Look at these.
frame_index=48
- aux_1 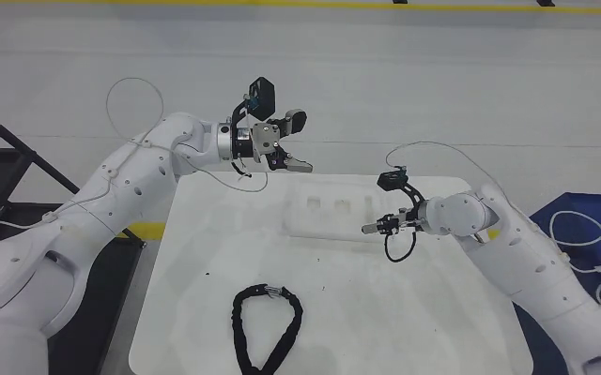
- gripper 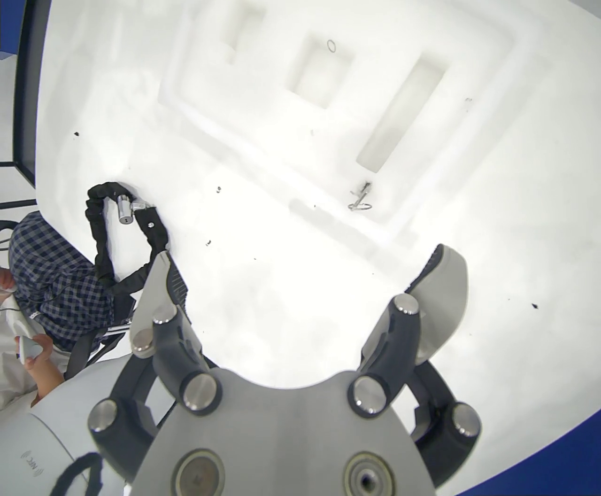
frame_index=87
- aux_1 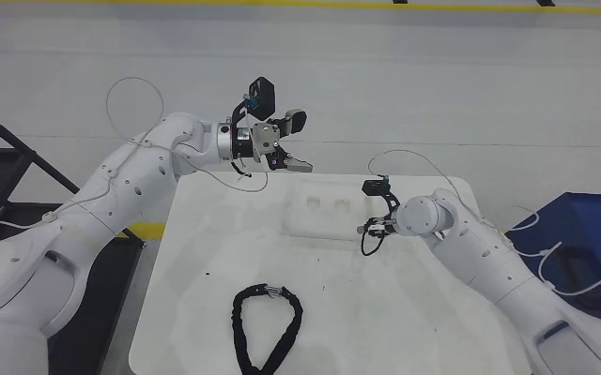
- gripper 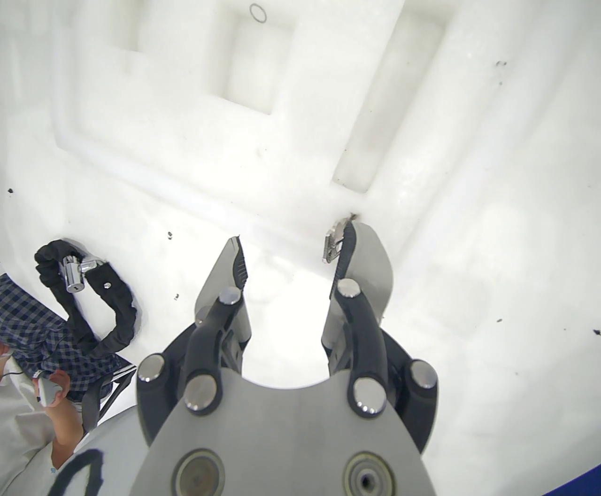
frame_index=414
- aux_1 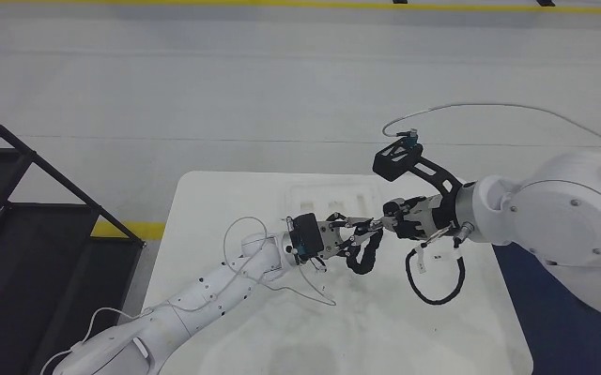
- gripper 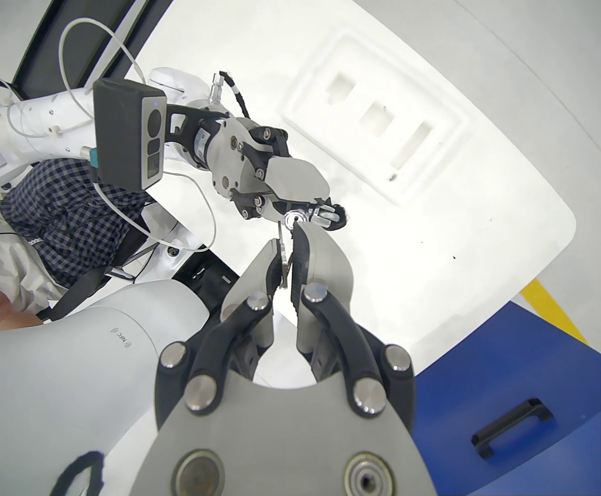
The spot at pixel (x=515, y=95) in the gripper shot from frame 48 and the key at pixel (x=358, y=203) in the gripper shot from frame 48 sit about 16.7 centimetres from each other.
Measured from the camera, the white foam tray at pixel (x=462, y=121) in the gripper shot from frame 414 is 39.8 centimetres away.
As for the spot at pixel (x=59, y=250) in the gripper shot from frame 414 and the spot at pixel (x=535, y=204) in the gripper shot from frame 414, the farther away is the spot at pixel (x=59, y=250) in the gripper shot from frame 414.
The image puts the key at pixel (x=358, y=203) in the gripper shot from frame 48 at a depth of 21.9 centimetres.
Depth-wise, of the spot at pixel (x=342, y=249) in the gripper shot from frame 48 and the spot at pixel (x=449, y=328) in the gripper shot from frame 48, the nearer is the spot at pixel (x=449, y=328) in the gripper shot from frame 48.
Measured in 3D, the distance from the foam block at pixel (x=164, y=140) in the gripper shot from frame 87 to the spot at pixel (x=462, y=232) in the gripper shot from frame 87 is 23.3 centimetres.
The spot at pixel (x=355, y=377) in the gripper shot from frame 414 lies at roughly 5.8 centimetres from the camera.
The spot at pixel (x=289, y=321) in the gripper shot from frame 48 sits 32.0 centimetres from the camera.
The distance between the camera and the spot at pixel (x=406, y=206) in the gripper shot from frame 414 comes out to 46.5 centimetres.
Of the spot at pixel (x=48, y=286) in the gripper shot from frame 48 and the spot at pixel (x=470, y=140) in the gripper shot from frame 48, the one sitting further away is the spot at pixel (x=48, y=286) in the gripper shot from frame 48.
